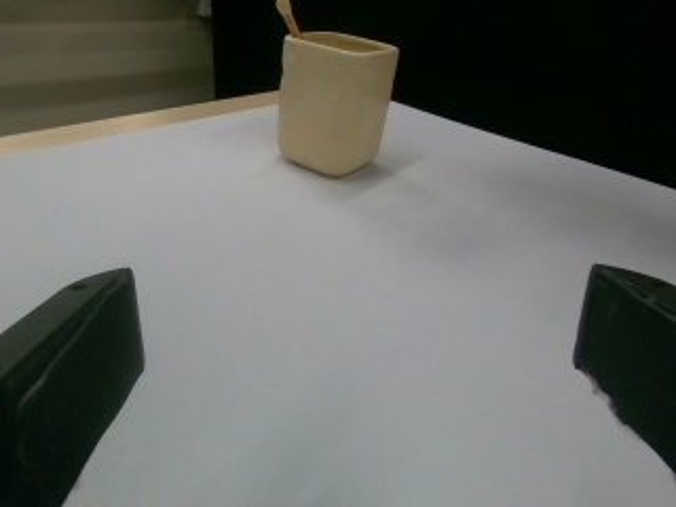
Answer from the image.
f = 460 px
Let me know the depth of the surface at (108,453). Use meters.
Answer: 0.174 meters
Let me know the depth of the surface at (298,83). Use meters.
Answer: 0.384 meters
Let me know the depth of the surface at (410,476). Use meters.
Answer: 0.187 meters
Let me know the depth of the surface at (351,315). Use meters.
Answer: 0.266 meters
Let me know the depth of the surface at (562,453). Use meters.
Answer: 0.209 meters
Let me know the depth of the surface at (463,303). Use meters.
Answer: 0.292 meters
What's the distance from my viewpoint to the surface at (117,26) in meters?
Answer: 1.396 meters
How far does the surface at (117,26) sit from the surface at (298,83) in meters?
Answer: 1.340 meters
